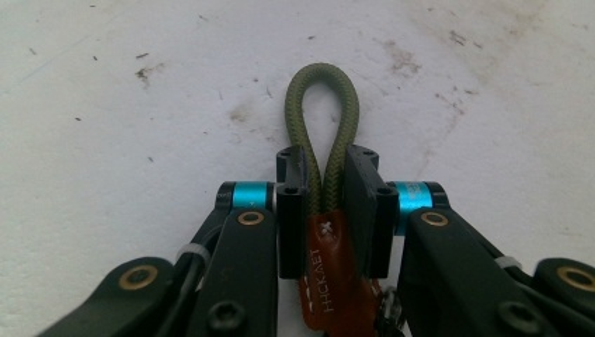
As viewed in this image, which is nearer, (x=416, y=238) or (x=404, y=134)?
(x=416, y=238)

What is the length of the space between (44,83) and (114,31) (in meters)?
0.040

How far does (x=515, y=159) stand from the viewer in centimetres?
11.8

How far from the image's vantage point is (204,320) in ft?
0.154

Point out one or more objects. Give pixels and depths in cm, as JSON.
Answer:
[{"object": "leather tag", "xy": [326, 281], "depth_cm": 8.6}]

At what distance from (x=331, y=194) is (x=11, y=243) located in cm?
11.6

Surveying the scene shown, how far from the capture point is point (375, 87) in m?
0.133

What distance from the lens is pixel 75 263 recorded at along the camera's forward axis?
4.17 inches

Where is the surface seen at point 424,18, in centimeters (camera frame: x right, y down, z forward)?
(6.2, -7.3, 14.8)

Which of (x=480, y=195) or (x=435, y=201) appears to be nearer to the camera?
(x=435, y=201)

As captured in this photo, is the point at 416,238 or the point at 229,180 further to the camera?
the point at 229,180

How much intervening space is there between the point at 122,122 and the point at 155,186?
0.034 m

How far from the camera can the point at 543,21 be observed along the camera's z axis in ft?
0.479

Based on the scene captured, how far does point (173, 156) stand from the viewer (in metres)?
0.122

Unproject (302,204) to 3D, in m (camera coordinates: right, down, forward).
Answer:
(0.001, 0.009, 0.077)

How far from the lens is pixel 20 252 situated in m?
0.108

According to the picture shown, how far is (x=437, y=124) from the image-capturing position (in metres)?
0.125

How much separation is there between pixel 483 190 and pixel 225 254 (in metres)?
0.099
